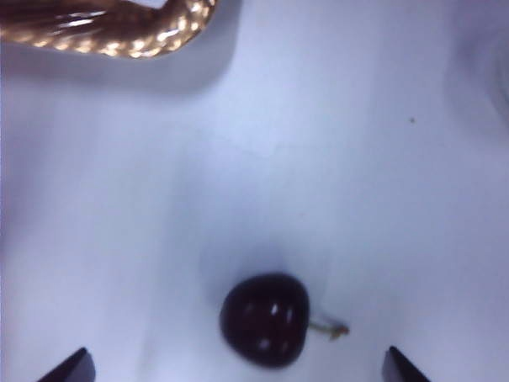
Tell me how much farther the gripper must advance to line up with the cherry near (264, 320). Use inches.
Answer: I'd say 0.7 in.
